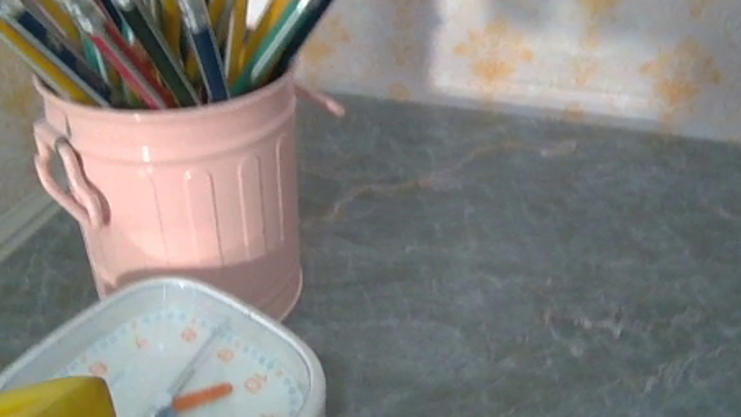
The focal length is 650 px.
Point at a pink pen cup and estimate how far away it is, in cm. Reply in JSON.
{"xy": [180, 192], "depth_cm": 23.1}
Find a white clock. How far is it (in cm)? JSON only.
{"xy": [216, 390], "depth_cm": 21.3}
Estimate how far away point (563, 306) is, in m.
0.309
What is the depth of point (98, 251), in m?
0.248
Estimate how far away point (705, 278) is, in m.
0.333
